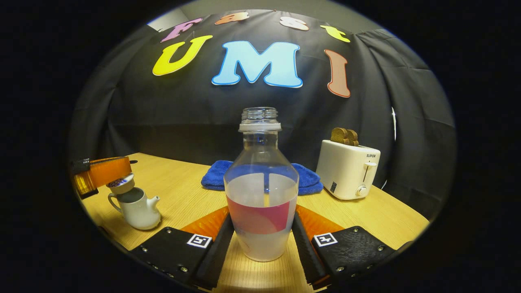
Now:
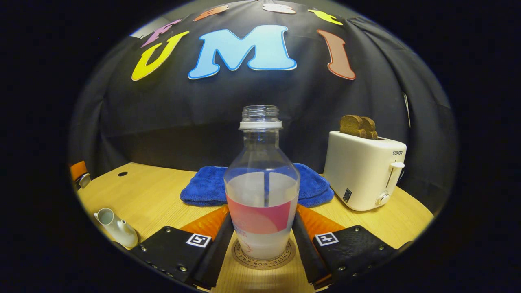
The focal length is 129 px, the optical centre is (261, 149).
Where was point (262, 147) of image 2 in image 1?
moved
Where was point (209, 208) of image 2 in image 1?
hidden
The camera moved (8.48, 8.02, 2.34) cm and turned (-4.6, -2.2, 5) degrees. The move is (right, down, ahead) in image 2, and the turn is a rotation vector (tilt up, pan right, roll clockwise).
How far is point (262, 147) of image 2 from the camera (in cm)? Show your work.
Match in image 1: it moved, so can't triangulate
Estimated depth ≈ 9.4 cm
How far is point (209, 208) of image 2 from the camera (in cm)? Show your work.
Match in image 1: hidden, so can't triangulate
Estimated depth ≈ 19.6 cm
